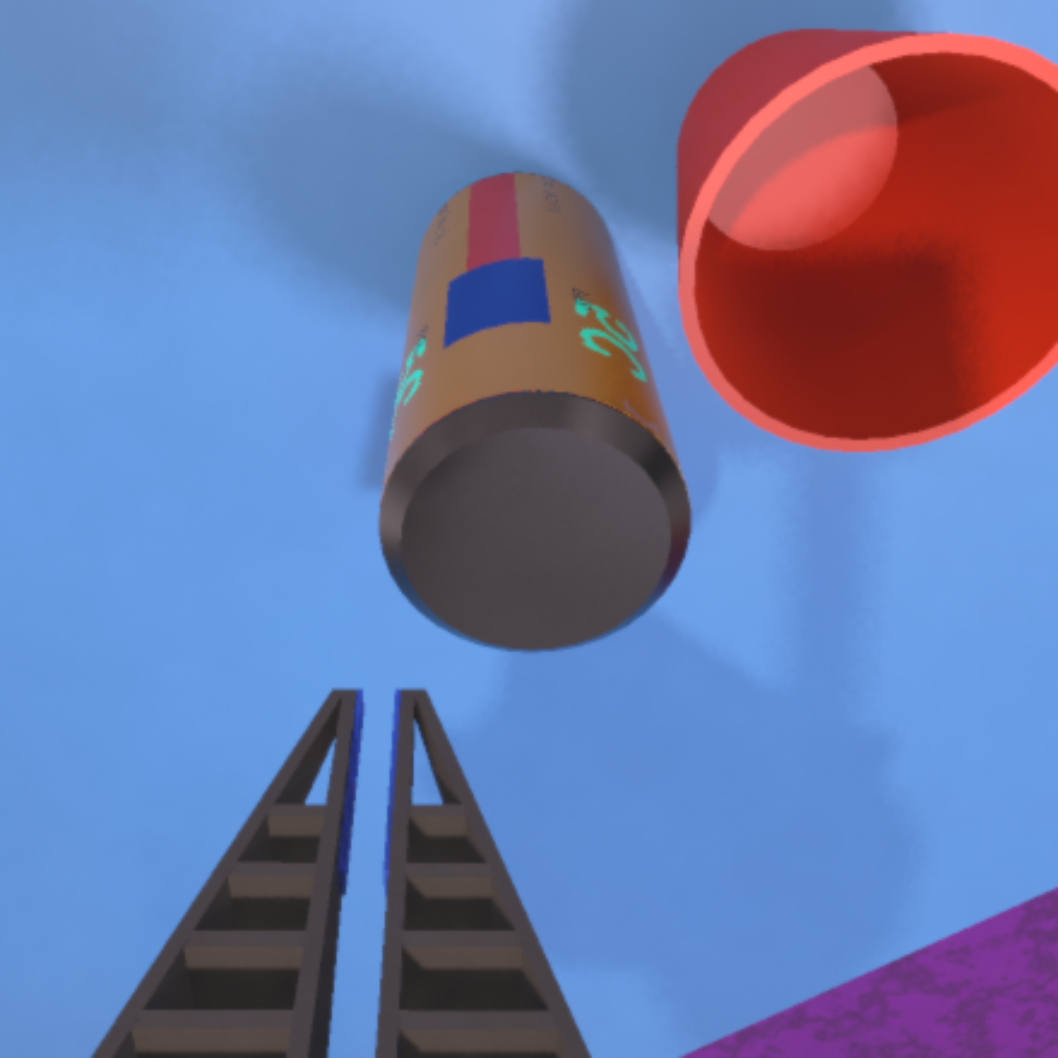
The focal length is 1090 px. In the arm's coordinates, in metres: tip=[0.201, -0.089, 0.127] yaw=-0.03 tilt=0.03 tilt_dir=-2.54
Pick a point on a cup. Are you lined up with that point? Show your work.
Cup: pixel (890, 232)
Going straight down, the gripper lands at: (396, 564)
Offset right in the picture ≈ 0.115 m
Offset up in the picture ≈ 0.021 m
Picture right, in the arm's axes = (cos(yaw), sin(yaw)) = (cos(-0.03), sin(-0.03)) = (1.000, -0.030)
Picture up, in the arm's axes = (-sin(yaw), cos(yaw)) = (0.030, 1.000)
Move = offset right × picture right + offset up × picture up = 0.115 × (1.000, -0.030) + 0.021 × (0.030, 1.000) = (0.116, 0.018) m
Target = tip + move = (0.201, -0.089) + (0.116, 0.018) = (0.317, -0.071) m
Distance to move = √(0.116² + 0.018²) = 0.117 m
Lined up (within 0.02 m)? 0.117 ≥ 0.02, so no
